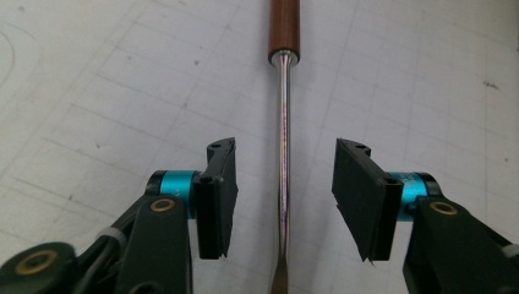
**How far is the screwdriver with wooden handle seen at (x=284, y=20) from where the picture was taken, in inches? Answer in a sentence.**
That's 5.5 in.

